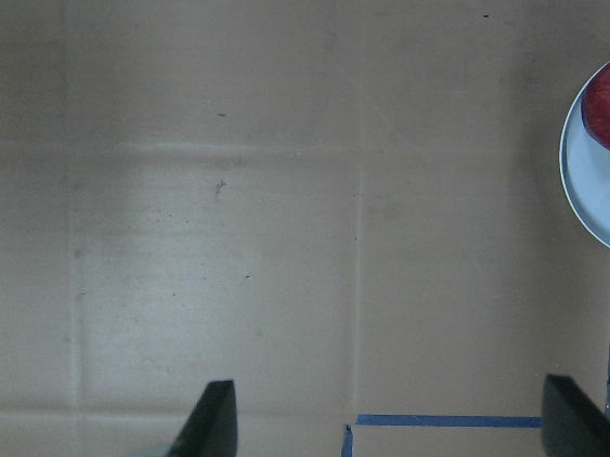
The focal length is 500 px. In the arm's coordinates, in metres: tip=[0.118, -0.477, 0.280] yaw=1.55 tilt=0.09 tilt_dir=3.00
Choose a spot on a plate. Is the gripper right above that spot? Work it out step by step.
Plate: pixel (584, 182)
Spot straight below the gripper: (362, 272)
Gap right in the image ≈ 0.190 m
Gap up in the image ≈ 0.074 m
Image right, in the arm's axes = (cos(yaw), sin(yaw)) = (cos(1.55), sin(1.55)) = (0.021, 1.000)
Image up, in the arm's axes = (-sin(yaw), cos(yaw)) = (-1.000, 0.021)
Move = gap right × image right + gap up × image up = 0.190 × (0.021, 1.000) + 0.074 × (-1.000, 0.021) = (-0.070, 0.192) m
Goal = tip + move = (0.118, -0.477) + (-0.070, 0.192) = (0.048, -0.285) m
Length of the move = √((-0.070)² + 0.192²) = 0.204 m
Lined up (within 0.02 m)? 0.204 ≥ 0.02, so no
